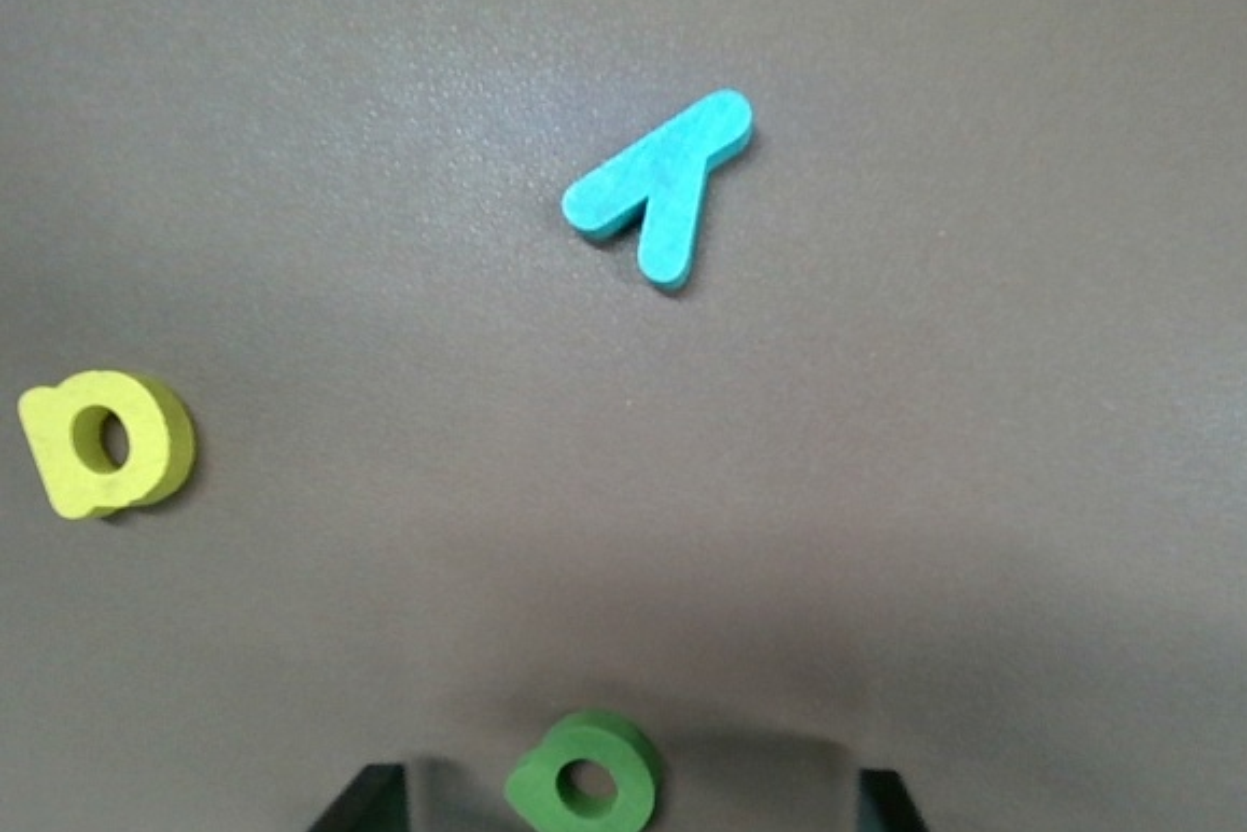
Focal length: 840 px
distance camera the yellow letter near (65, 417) 14.6 centimetres
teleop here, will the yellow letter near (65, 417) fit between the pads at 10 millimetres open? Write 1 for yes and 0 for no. 0
